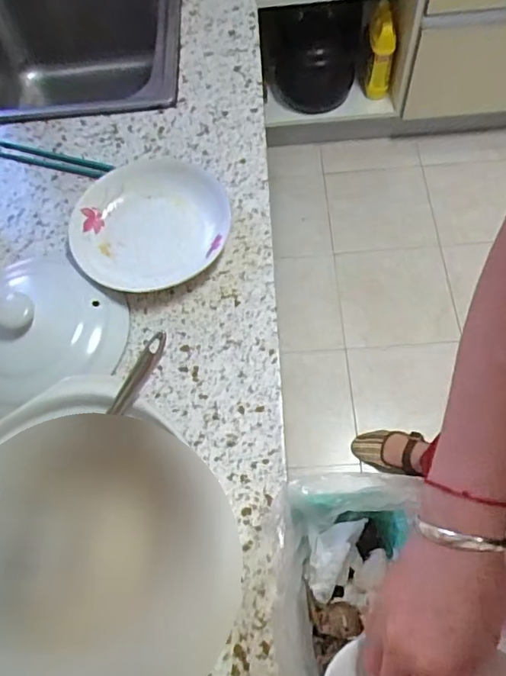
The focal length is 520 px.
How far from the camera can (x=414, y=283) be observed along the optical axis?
4.553 feet

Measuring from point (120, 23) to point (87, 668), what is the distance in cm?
100.4

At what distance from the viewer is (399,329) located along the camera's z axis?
1.321 m

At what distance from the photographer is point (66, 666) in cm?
37.0

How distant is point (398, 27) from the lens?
137.3cm

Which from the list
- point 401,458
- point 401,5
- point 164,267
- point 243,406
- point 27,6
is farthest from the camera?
point 401,5

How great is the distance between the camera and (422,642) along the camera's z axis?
0.309m

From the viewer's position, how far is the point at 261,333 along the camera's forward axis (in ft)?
1.698

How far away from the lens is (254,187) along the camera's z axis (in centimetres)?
59.9

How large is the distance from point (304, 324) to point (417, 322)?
285 mm

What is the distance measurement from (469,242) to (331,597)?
3.781 feet

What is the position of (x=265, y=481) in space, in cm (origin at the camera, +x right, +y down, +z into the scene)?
(1.1, 12.6, 45.6)

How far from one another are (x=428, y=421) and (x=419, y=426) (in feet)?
0.078

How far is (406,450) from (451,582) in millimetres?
898

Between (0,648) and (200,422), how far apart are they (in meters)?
0.223

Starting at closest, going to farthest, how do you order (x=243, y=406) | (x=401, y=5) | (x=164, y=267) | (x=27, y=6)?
(x=243, y=406)
(x=164, y=267)
(x=27, y=6)
(x=401, y=5)

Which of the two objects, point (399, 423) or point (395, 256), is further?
point (395, 256)

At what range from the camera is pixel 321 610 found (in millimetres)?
467

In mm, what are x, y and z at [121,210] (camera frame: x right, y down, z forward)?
(-147, -142, 581)

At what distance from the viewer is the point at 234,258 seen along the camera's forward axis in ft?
1.843

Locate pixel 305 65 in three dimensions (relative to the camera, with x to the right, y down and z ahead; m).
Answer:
(0.146, -0.751, 1.439)

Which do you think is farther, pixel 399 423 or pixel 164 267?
pixel 399 423
